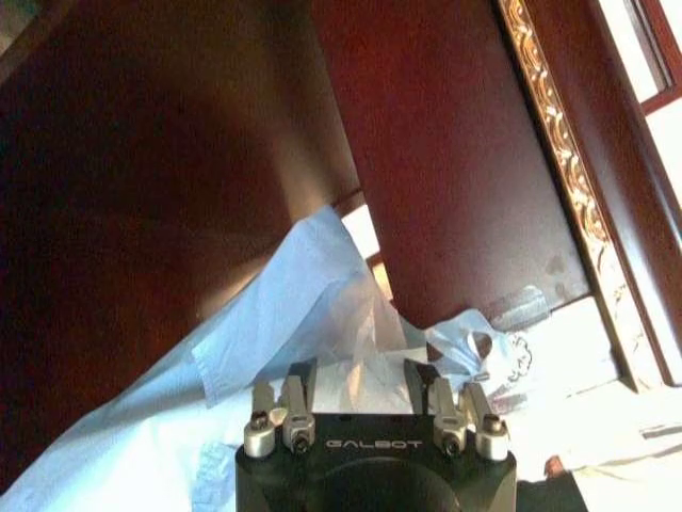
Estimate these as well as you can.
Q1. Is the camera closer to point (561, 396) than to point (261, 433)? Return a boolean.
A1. false

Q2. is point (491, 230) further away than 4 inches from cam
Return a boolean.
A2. true

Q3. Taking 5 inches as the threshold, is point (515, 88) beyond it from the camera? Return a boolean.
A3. true

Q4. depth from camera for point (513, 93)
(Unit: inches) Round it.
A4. Roughly 10 inches from the viewpoint.

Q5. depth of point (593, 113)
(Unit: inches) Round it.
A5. 9 inches or so.

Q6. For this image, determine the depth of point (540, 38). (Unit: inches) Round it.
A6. Around 10 inches.

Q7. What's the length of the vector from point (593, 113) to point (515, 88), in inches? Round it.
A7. Close to 2 inches.

